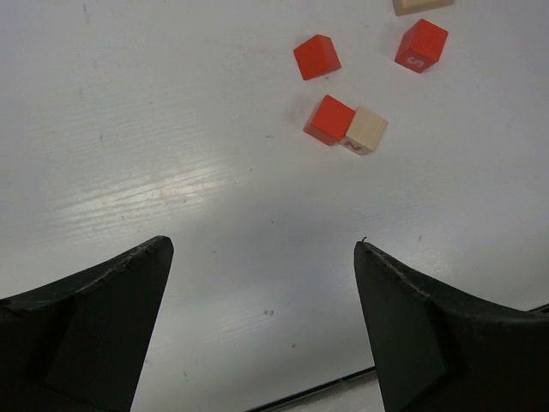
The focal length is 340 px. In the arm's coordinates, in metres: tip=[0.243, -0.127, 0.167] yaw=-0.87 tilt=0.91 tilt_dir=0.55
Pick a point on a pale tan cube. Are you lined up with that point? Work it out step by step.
Pale tan cube: pixel (366, 129)
Spot straight below the gripper: (237, 229)
Gap right in the picture ≈ 0.108 m
Gap up in the picture ≈ 0.087 m
Picture right, in the arm's axes = (cos(yaw), sin(yaw)) = (cos(-0.87), sin(-0.87)) = (0.645, -0.764)
Picture up, in the arm's axes = (-sin(yaw), cos(yaw)) = (0.764, 0.645)
Move = gap right * picture right + gap up * picture up = 0.108 * (0.645, -0.764) + 0.087 * (0.764, 0.645) = (0.136, -0.026) m
Goal = tip + move = (0.243, -0.127) + (0.136, -0.026) = (0.379, -0.153) m
Distance to move = sqrt(0.136^2 + (-0.026)^2) = 0.138 m
Lined up (within 0.02 m)? 0.138 >= 0.02, so no
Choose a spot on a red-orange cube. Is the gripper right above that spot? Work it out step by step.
Red-orange cube: pixel (422, 46)
Spot straight below the gripper: (237, 229)
Gap right in the picture ≈ 0.158 m
Gap up in the picture ≈ 0.161 m
Picture right, in the arm's axes = (cos(yaw), sin(yaw)) = (cos(-0.87), sin(-0.87)) = (0.645, -0.764)
Picture up, in the arm's axes = (-sin(yaw), cos(yaw)) = (0.764, 0.645)
Move = gap right * picture right + gap up * picture up = 0.158 * (0.645, -0.764) + 0.161 * (0.764, 0.645) = (0.225, -0.017) m
Goal = tip + move = (0.243, -0.127) + (0.225, -0.017) = (0.468, -0.144) m
Distance to move = sqrt(0.225^2 + (-0.017)^2) = 0.226 m
Lined up (within 0.02 m)? 0.226 >= 0.02, so no
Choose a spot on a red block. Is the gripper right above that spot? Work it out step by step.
Red block: pixel (317, 57)
Spot straight below the gripper: (237, 229)
Gap right in the picture ≈ 0.068 m
Gap up in the picture ≈ 0.151 m
Picture right, in the arm's axes = (cos(yaw), sin(yaw)) = (cos(-0.87), sin(-0.87)) = (0.645, -0.764)
Picture up, in the arm's axes = (-sin(yaw), cos(yaw)) = (0.764, 0.645)
Move = gap right * picture right + gap up * picture up = 0.068 * (0.645, -0.764) + 0.151 * (0.764, 0.645) = (0.159, 0.045) m
Goal = tip + move = (0.243, -0.127) + (0.159, 0.045) = (0.402, -0.082) m
Distance to move = sqrt(0.159^2 + 0.045^2) = 0.165 m
Lined up (within 0.02 m)? 0.165 >= 0.02, so no
